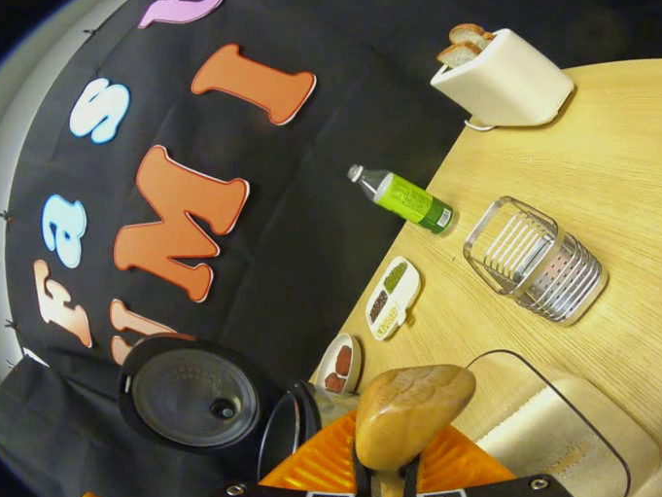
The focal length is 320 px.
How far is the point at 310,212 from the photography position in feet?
2.418

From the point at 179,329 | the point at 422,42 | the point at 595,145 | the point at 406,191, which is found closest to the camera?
the point at 595,145

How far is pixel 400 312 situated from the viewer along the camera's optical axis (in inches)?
21.25

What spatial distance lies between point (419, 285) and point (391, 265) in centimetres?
13.6

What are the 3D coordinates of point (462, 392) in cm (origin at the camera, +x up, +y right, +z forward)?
(-5.0, 3.9, 8.0)

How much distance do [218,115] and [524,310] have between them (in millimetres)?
740

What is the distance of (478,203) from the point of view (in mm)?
480

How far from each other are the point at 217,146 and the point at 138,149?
8.92 inches

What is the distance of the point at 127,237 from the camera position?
0.705 metres

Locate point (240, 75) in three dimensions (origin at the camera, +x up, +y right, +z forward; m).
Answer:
(0.464, -0.232, 0.611)

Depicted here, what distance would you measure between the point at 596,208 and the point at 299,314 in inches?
29.19

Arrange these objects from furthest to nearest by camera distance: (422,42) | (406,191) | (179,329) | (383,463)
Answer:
(179,329) > (422,42) > (406,191) > (383,463)

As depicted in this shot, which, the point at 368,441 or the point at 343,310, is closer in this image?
the point at 368,441

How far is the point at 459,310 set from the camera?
16.03 inches

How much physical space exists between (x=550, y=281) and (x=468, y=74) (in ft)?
1.119

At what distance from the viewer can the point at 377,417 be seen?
0.079m

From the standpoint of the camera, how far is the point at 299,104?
648mm

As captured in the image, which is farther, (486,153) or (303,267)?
(303,267)

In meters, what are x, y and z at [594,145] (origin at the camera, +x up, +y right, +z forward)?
(0.157, 0.316, 0.262)

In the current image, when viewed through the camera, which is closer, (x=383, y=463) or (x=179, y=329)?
(x=383, y=463)

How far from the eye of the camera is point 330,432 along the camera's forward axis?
104 millimetres

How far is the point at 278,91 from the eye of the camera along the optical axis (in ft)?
2.079

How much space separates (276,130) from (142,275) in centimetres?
55.1
